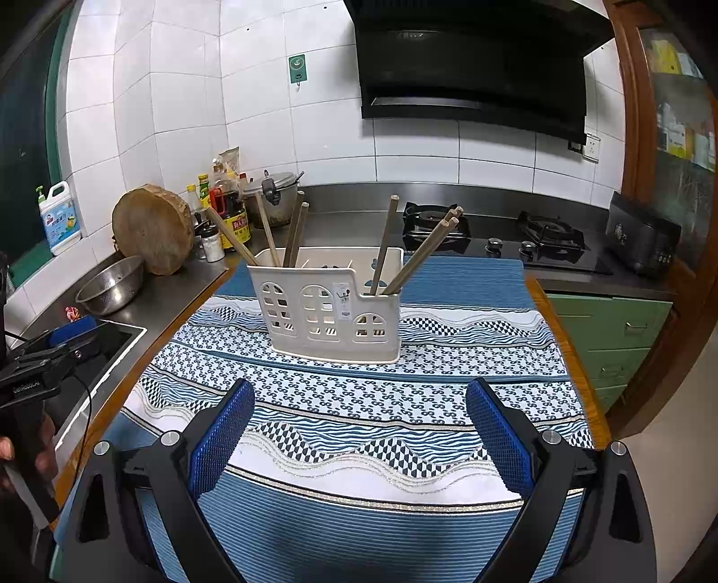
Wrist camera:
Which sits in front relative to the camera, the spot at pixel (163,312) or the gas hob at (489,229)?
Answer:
the spot at pixel (163,312)
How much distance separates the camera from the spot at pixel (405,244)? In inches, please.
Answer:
Its depth is about 30.7 inches.
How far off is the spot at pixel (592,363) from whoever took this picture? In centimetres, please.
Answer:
I'd say 68.8 centimetres.
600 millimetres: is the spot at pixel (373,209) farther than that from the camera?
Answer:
Yes
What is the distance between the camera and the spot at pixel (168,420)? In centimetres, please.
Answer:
Its depth is about 29.7 centimetres.
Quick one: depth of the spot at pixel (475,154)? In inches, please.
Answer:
That's 35.0 inches.
